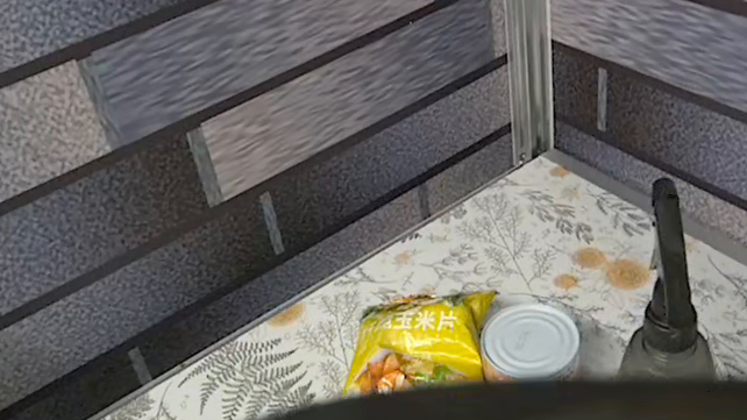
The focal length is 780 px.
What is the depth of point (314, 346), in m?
0.721
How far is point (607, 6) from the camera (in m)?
0.784
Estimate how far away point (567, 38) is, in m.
0.849
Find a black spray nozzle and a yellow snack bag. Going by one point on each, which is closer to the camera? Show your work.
Black spray nozzle: at (668, 326), depth ≈ 45.9 cm
Yellow snack bag: at (420, 330), depth ≈ 64.4 cm
Comparison: 45.9 < 64.4
Answer: black spray nozzle
